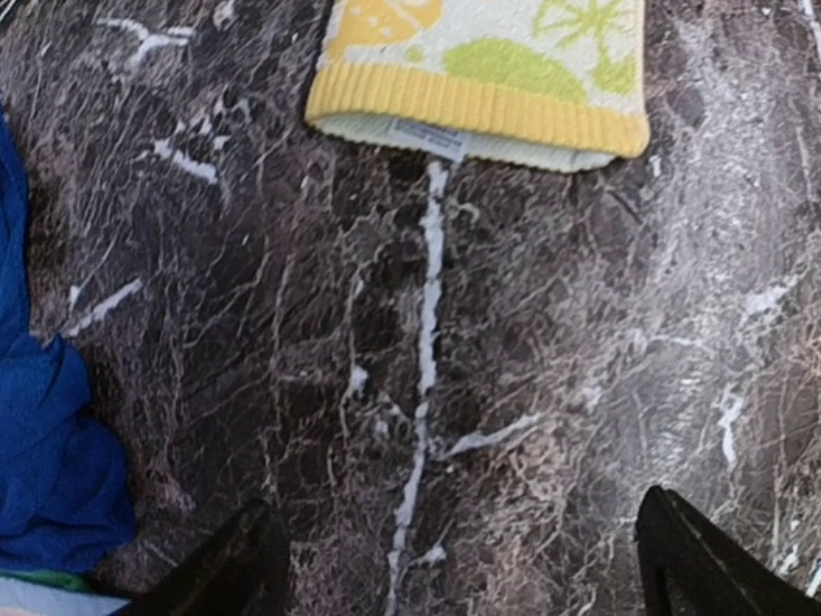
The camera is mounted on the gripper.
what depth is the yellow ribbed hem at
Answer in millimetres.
The yellow ribbed hem sits 172 mm from the camera.

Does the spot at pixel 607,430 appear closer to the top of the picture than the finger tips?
Yep.

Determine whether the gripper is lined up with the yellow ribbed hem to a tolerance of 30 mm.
nope

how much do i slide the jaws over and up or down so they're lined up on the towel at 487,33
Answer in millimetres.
The planar move that aligns the end effector with the towel at 487,33 is 10 mm right and 82 mm up.

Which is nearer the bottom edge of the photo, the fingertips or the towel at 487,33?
The fingertips are closer to the bottom edge than the towel at 487,33.

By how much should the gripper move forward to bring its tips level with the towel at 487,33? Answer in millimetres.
The approach-axis offset between the TCP and the towel at 487,33 is 135 mm.

